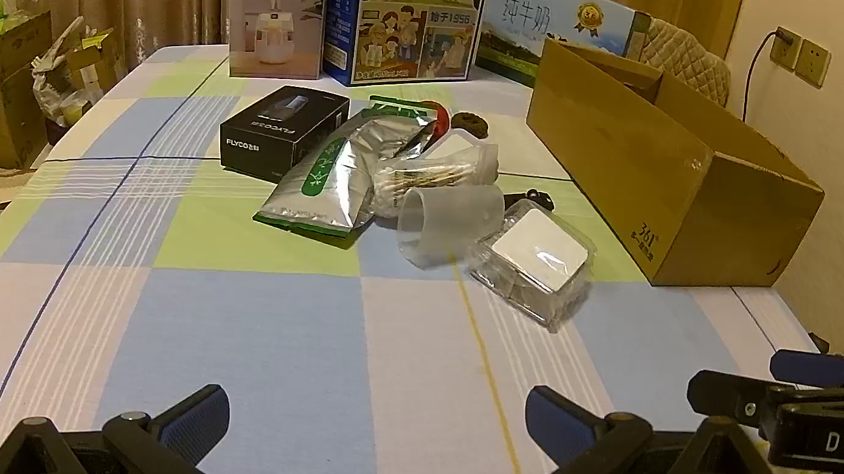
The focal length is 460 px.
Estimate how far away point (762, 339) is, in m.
0.298
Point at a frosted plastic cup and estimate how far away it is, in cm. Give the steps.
Pixel: (449, 220)
Endpoints: (396, 230), (502, 222)
Apparent size = sqrt((502 - 396)**2 + (230 - 222)**2) = 106 px
Actual size ~ 7.6 cm
Distance from the camera = focal length * actual size / apparent size = 460 * 7.6 / 106 = 33.0 cm
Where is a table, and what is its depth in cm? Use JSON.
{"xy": [269, 332], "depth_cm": 25.8}
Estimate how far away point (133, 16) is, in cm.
128.0
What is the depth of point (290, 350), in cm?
25.1
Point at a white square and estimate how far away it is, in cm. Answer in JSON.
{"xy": [534, 262], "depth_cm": 28.9}
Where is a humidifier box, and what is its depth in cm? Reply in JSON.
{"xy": [275, 16], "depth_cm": 53.2}
